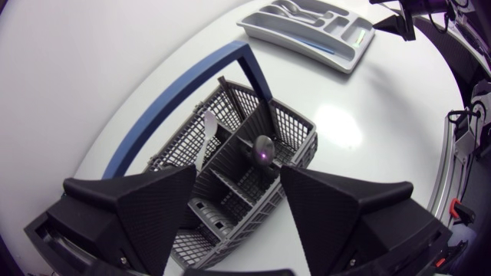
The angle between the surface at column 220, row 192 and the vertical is 1 degree.
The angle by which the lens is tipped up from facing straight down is 30 degrees.
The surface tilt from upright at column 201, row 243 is 1 degree.
